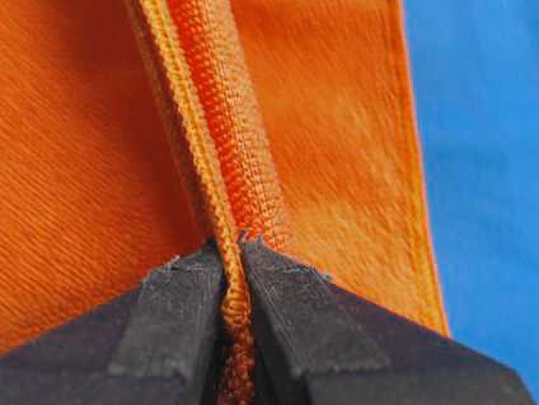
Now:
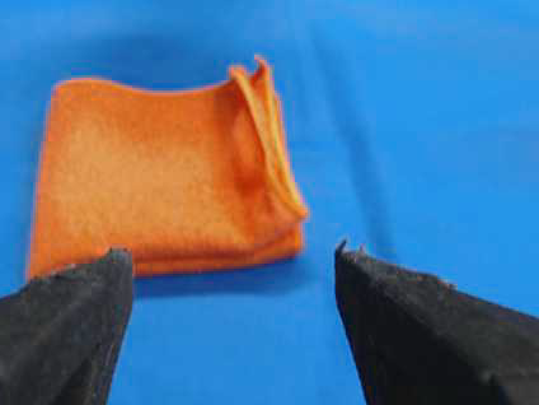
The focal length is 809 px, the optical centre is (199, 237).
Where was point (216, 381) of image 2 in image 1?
out of view
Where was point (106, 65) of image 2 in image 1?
out of view
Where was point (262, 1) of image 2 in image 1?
out of view
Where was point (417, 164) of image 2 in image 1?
out of view
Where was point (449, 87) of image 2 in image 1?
out of view
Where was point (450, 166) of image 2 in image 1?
out of view
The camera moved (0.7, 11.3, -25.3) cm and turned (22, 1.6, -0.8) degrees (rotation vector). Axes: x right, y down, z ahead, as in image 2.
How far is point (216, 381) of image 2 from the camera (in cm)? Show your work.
Match in image 1: out of view, so can't triangulate
Depth by eye: about 37.1 cm
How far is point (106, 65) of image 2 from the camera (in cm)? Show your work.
Match in image 1: out of view, so can't triangulate
Depth by eye: about 54.0 cm
